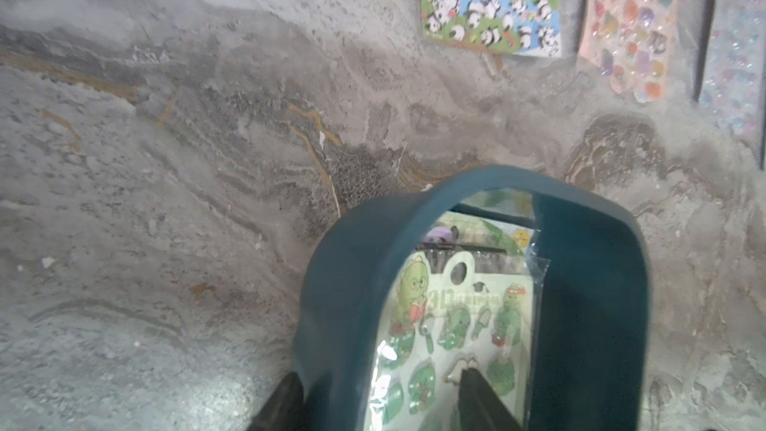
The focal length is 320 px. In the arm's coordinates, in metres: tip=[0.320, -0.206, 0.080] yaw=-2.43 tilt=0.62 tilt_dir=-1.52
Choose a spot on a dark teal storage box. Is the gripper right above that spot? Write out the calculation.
Dark teal storage box: at (593, 320)
Where the gripper would land: (329, 316)
Error right in the picture: about 0.131 m
Error up in the picture: about -0.009 m
Picture right, in the arm's axes = (cos(yaw), sin(yaw)) = (cos(-2.43), sin(-2.43)) = (-0.757, -0.653)
Picture up, in the arm's axes = (-sin(yaw), cos(yaw)) = (0.653, -0.757)
Move = error right * picture right + error up * picture up = 0.131 * (-0.757, -0.653) + (-0.009) * (0.653, -0.757) = (-0.105, -0.079) m
New position = tip + move = (0.320, -0.206) + (-0.105, -0.079) = (0.215, -0.285) m
Length of the move = sqrt((-0.105)^2 + (-0.079)^2) = 0.131 m
Lined up (within 0.02 m)? 0.131 >= 0.02, so no
